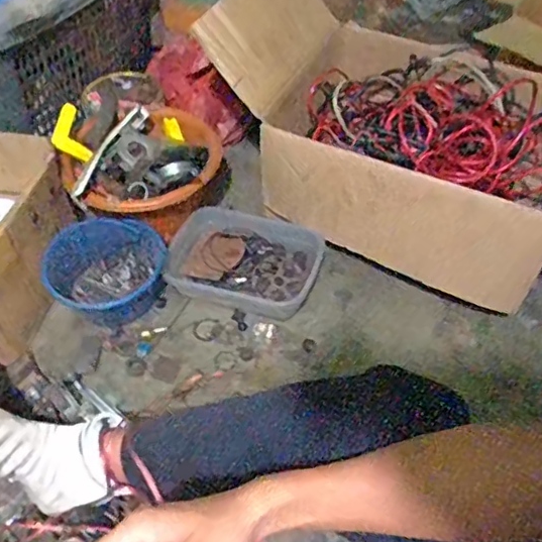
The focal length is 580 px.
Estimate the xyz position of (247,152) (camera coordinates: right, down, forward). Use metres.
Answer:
(-0.048, -0.242, 1.180)

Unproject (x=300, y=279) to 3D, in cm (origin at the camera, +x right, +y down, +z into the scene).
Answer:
(4.9, 1.3, 97.3)

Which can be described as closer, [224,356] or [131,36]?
[224,356]

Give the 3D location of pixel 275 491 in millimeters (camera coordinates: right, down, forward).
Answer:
(3, 155, 409)

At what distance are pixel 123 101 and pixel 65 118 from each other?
0.481 feet

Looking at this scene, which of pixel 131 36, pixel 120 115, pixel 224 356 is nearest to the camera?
pixel 224 356

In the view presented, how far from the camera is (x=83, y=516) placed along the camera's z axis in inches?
28.81

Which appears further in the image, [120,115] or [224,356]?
[120,115]

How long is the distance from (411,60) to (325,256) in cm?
40.5

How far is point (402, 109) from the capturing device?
94.3cm

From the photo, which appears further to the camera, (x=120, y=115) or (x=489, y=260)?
(x=120, y=115)

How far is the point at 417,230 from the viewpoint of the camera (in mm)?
930

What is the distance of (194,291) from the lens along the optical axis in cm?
93.3

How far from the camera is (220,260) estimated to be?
98.4 cm

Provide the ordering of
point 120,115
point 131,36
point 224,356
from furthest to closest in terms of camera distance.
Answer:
1. point 131,36
2. point 120,115
3. point 224,356

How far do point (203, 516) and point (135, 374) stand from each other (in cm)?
52.5

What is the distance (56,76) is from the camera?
98.5 cm

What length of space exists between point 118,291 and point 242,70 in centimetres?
41.6

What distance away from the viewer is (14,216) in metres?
0.841

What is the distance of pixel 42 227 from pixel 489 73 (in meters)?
0.800

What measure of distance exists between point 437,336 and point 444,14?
1075 millimetres

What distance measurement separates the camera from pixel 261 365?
903 mm

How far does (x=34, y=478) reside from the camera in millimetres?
705
